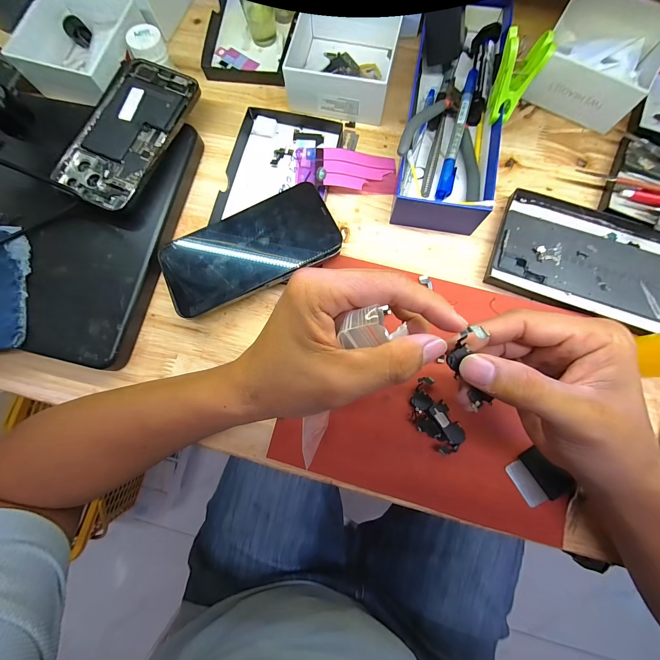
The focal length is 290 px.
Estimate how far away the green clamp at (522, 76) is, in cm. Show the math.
Edges: (517, 27), (490, 124)
Actual size parallel to the image plane ≈ 8.6 cm
Apparent size = sqrt((517 - 490)^2 + (124 - 27)^2) = 101 px
Distance from the camera = focal length * actual size / apparent size = 290 * 8.6 / 101 = 24.7 cm
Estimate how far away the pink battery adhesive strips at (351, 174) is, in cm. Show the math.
Edges: (296, 163), (396, 177)
Actual size parallel to the image plane ≈ 10.2 cm
Apparent size = sqrt((396 - 296)^2 + (177 - 163)^2) = 101 px
Distance from the camera = focal length * actual size / apparent size = 290 * 10.2 / 101 = 29.3 cm
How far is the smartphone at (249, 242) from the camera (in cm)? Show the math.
Edges: (167, 288), (330, 214)
Actual size parallel to the image plane ≈ 16.1 cm
Apparent size = sqrt((330 - 167)^2 + (288 - 214)^2) = 179 px
Distance from the camera = focal length * actual size / apparent size = 290 * 16.1 / 179 = 26.1 cm
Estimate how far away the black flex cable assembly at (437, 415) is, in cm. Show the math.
Edges: (416, 386), (455, 452)
Actual size parallel to the image plane ≈ 6.6 cm
Apparent size = sqrt((455 - 416)^2 + (452 - 386)^2) = 77 px
Distance from the camera = focal length * actual size / apparent size = 290 * 6.6 / 77 = 24.9 cm
